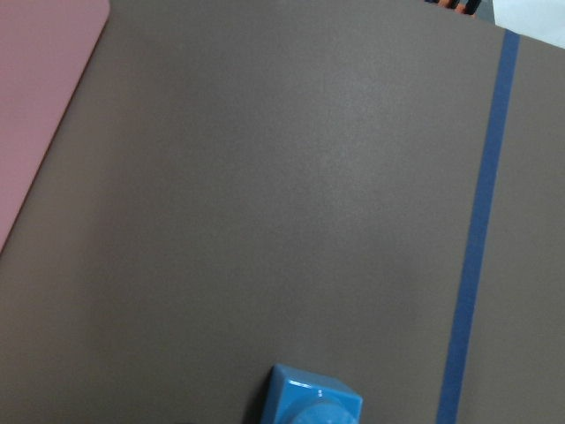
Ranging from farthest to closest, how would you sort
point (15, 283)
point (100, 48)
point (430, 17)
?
point (430, 17)
point (100, 48)
point (15, 283)

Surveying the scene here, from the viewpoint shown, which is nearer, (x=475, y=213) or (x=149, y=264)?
(x=149, y=264)

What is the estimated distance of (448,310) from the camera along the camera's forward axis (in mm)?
207

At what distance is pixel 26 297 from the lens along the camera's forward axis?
0.599 feet

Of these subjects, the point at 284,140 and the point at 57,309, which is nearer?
the point at 57,309

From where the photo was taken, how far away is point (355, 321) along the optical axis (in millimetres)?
200

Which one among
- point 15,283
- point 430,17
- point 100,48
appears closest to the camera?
point 15,283

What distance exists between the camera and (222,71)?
21.8 cm

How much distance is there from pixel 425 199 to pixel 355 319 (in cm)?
7.4

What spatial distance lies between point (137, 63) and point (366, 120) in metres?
0.12

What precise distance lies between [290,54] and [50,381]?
0.649 feet

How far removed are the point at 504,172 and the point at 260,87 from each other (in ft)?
0.47

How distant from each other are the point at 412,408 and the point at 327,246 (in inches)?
3.41

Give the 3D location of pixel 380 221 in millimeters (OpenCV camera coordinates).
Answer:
(51, 5, 212)

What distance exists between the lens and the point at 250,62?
0.725ft

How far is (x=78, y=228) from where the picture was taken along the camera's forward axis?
7.54 inches

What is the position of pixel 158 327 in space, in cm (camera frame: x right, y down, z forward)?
(-5.7, 5.4, 18.7)

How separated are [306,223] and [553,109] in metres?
0.17

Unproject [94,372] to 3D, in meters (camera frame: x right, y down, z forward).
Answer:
(-0.083, 0.071, 0.180)

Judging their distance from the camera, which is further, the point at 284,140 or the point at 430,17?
the point at 430,17

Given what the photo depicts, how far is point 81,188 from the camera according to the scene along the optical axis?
0.20m

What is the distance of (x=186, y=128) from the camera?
0.21 meters

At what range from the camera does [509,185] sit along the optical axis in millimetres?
226
